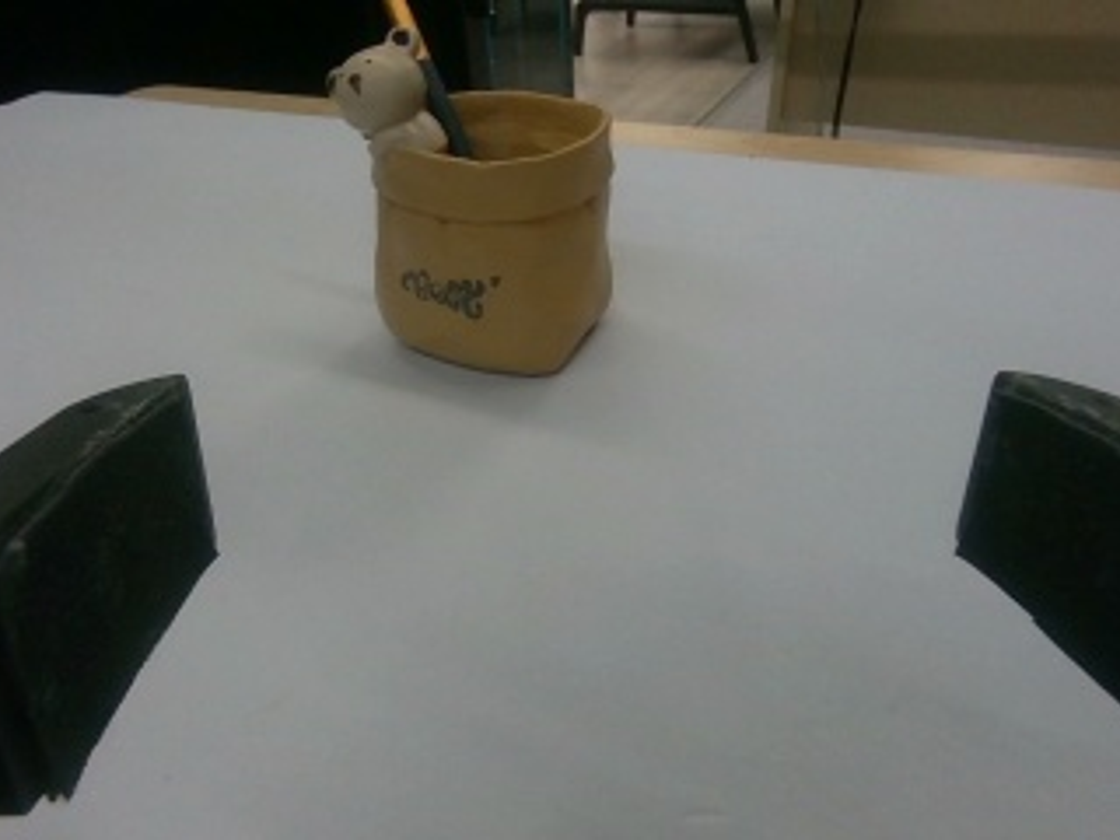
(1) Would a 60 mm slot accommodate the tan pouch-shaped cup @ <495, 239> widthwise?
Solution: No
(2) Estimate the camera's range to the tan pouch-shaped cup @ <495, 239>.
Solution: 233 mm
